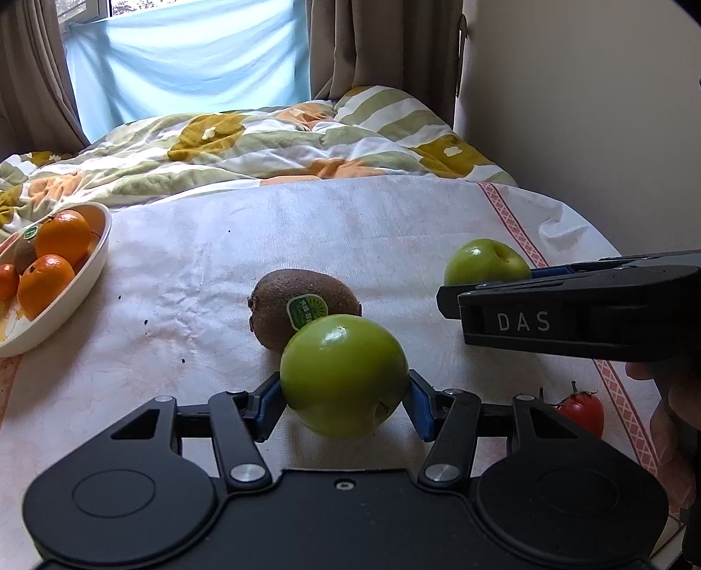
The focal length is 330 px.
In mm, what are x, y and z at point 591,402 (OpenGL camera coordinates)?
(139, -65, -142)

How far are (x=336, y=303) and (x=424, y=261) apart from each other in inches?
4.21

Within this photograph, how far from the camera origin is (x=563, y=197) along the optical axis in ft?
2.527

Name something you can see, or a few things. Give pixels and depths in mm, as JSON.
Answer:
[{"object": "small red tomato", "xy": [582, 410], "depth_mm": 140}, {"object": "white cloth", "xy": [305, 227], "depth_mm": 282}, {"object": "white oval bowl", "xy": [100, 245], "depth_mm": 211}, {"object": "green apple", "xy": [343, 375], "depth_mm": 113}, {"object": "brown kiwi", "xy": [301, 307], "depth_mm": 168}]

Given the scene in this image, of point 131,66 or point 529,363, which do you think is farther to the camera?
point 131,66

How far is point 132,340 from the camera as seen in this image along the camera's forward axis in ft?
0.623

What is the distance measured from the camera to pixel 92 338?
18.7cm

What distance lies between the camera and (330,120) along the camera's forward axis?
104.1cm

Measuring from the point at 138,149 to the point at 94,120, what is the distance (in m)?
0.687

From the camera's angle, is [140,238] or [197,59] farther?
[197,59]

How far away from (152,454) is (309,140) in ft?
2.752

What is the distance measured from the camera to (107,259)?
0.249 metres

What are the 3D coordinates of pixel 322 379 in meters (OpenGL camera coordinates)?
(-0.010, -0.034, -0.113)

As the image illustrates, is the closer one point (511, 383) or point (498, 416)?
point (498, 416)

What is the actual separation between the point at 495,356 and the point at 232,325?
0.563 feet

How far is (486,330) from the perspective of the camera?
0.354 feet

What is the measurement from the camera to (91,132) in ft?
3.635

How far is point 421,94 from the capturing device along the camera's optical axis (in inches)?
48.19
